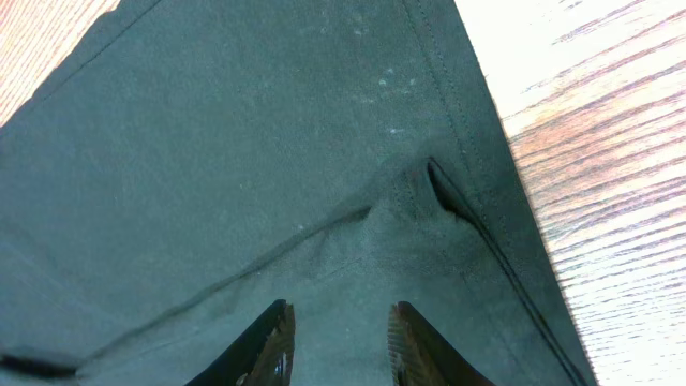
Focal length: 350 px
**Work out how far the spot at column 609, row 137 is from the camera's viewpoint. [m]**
0.135 metres

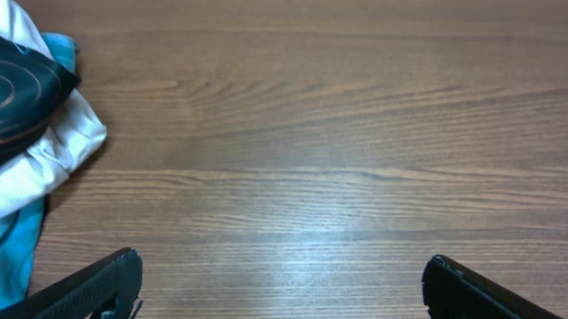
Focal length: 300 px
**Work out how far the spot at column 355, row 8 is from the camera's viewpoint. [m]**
0.454 metres

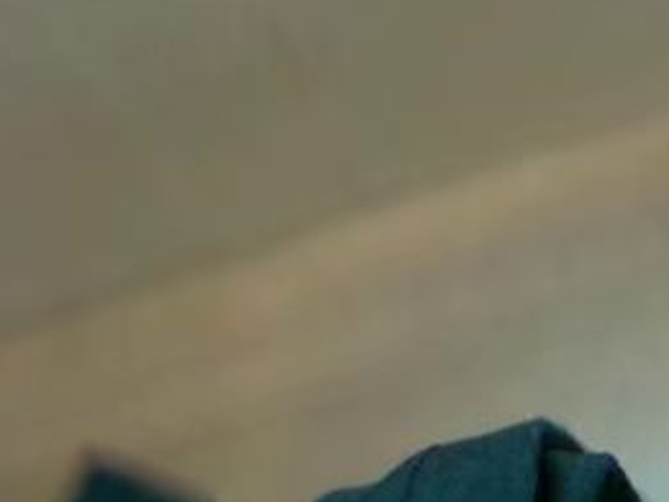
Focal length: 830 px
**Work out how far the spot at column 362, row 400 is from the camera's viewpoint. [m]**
0.672 metres

